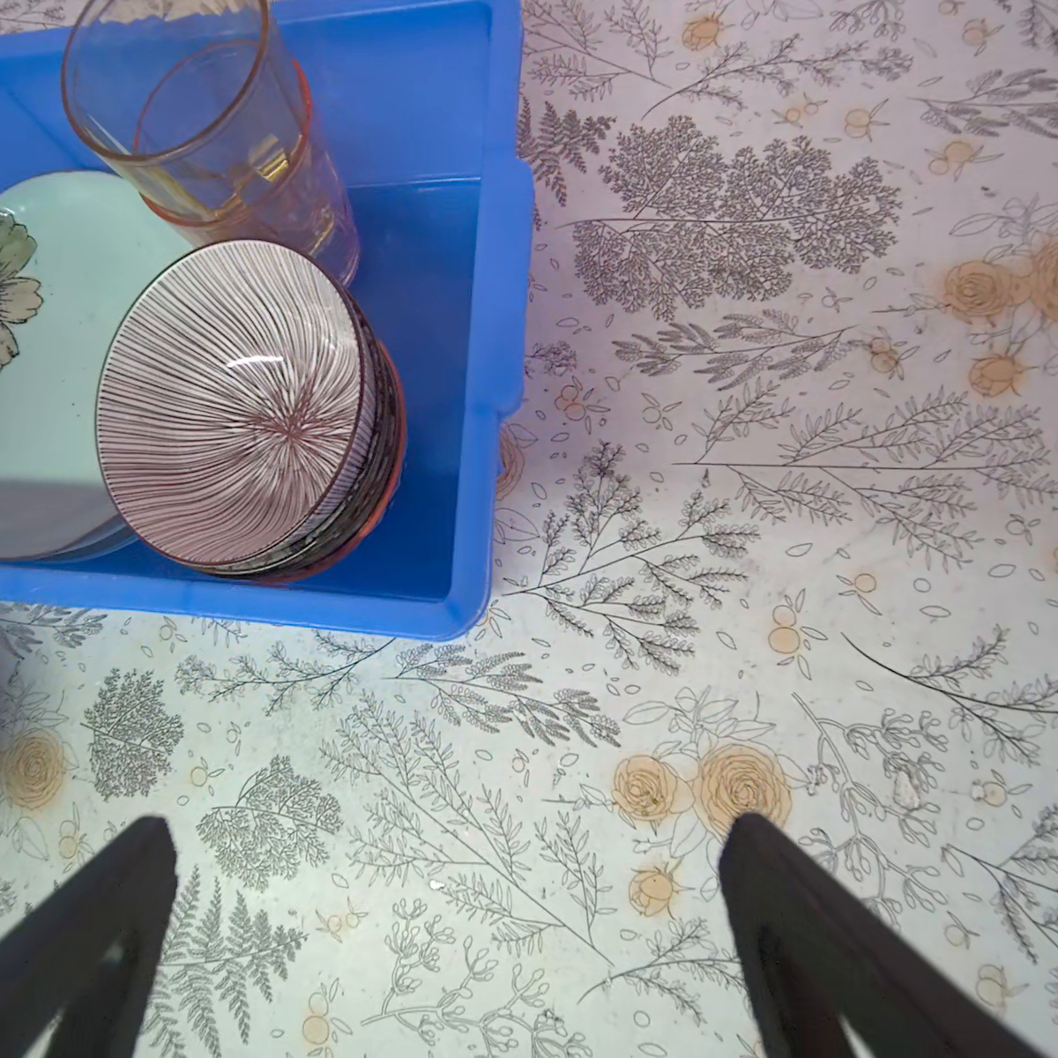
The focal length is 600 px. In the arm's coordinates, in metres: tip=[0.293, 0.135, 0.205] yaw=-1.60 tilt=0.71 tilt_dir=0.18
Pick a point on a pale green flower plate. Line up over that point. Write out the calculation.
Pale green flower plate: at (20, 295)
Where the gripper would land: (515, 722)
Gap right in the picture ≈ -0.268 m
Gap up in the picture ≈ 0.216 m
Picture right, in the arm's axes = (cos(yaw), sin(yaw)) = (cos(-1.60), sin(-1.60)) = (-0.029, -1.000)
Picture up, in the arm's axes = (-sin(yaw), cos(yaw)) = (1.000, -0.029)
Move = gap right · picture right + gap up · picture up = -0.268 · (-0.029, -1.000) + 0.216 · (1.000, -0.029) = (0.224, 0.262) m
Target = tip + move = (0.293, 0.135) + (0.224, 0.262) = (0.517, 0.397) m
Length of the move = √(0.224² + 0.262²) = 0.345 m
Lined up already (within 0.02 m)? 0.345 ≥ 0.02, so no
